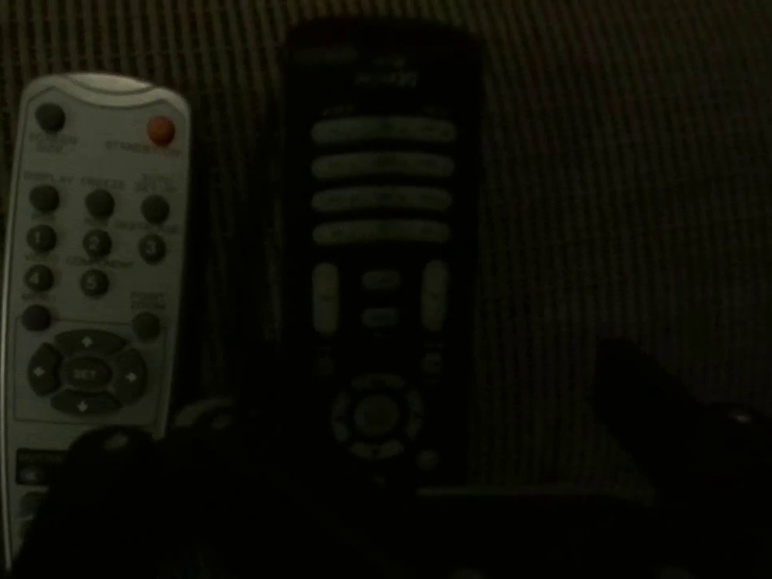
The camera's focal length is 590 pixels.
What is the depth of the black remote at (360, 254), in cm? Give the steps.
True size ~ 4.3 cm
Edge pixels: (285, 254), (477, 254)
Apparent size = 477 - 285 = 192 px
Distance = focal length * true size / apparent size = 590 * 4.3 / 192 = 13.2 cm
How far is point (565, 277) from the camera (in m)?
0.20
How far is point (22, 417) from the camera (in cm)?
16.1
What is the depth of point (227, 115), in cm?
18.8
